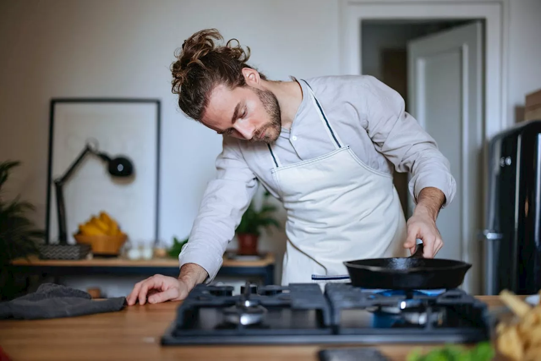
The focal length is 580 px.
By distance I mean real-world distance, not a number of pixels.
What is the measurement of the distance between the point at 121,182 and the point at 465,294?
286 cm

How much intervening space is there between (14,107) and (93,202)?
81 cm

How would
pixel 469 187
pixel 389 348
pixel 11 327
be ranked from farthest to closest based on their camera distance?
pixel 469 187 > pixel 11 327 > pixel 389 348

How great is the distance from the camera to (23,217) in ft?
11.8

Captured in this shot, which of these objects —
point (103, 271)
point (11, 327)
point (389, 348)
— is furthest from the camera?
point (103, 271)

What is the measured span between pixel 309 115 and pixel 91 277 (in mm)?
2418

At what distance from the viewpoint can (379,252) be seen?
1880 millimetres

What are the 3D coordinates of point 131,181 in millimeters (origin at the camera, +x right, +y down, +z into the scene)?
(-871, 8, 3658)

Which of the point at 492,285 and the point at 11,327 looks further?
the point at 492,285

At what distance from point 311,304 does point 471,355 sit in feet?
1.31

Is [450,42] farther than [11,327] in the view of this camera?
Yes

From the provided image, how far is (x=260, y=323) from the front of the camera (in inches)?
41.6

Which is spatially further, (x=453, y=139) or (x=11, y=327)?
(x=453, y=139)

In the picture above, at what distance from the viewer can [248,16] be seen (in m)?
3.68

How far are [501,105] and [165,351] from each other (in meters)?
3.20

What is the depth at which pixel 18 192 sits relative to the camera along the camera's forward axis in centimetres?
372

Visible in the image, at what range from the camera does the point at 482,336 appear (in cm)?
94

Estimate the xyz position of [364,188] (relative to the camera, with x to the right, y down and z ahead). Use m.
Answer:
(0.30, 0.03, 1.88)

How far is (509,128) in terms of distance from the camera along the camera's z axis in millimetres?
3496

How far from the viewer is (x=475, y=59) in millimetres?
3717

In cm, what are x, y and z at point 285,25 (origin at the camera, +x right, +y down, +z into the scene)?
(10, -97, 367)

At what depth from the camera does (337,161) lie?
1836mm

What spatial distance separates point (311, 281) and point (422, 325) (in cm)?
88
